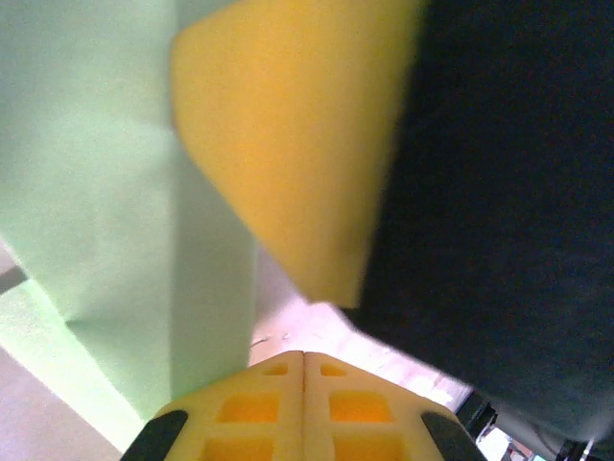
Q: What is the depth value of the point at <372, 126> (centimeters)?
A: about 3.0 cm
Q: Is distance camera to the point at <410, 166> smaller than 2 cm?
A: no
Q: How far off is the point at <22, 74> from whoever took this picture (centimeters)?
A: about 4.4 cm
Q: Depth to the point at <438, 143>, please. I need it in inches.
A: about 1.2 in
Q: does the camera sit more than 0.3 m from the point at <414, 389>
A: no
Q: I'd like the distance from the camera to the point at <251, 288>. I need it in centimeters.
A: about 8.4 cm
